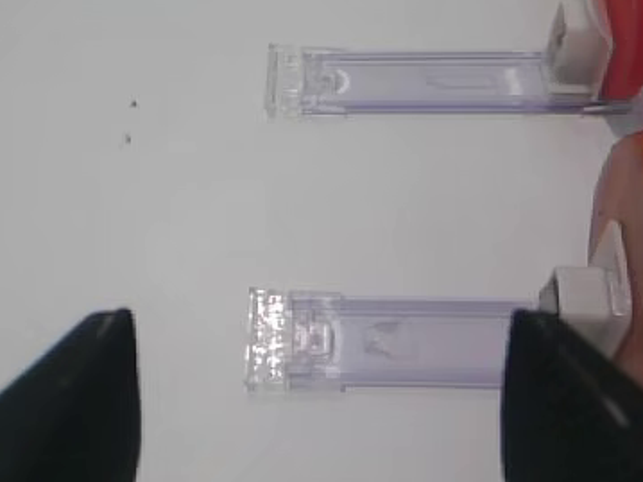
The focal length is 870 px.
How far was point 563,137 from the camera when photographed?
14.85 inches

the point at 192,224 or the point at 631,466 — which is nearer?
the point at 631,466

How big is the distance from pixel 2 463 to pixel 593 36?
32.2 centimetres

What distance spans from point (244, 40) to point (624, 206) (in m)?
0.207

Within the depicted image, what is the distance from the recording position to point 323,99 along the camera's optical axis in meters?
0.394

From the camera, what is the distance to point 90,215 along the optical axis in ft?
1.212

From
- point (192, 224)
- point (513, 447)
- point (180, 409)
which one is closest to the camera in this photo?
point (513, 447)

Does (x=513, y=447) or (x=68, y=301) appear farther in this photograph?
(x=68, y=301)

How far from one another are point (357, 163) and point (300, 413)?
0.360ft

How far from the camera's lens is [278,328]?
340 mm

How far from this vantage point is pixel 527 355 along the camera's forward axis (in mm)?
109

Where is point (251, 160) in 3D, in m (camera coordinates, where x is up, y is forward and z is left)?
(0.035, 0.380, 0.030)

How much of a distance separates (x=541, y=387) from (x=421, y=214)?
0.851 ft

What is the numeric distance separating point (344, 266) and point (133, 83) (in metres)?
0.138

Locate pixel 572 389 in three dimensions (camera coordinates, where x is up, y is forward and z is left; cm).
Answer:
(-1.6, 9.7, -2.7)

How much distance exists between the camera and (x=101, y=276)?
35.5 centimetres

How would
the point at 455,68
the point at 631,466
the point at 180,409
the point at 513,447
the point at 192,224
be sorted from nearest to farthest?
the point at 631,466 → the point at 513,447 → the point at 180,409 → the point at 192,224 → the point at 455,68

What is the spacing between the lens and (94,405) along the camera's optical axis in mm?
99

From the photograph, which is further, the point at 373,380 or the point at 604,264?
the point at 373,380

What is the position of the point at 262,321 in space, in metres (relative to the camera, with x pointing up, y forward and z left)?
(-0.031, 0.342, 0.023)

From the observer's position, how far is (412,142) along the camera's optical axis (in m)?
0.381

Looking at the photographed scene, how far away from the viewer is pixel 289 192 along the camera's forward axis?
370 millimetres
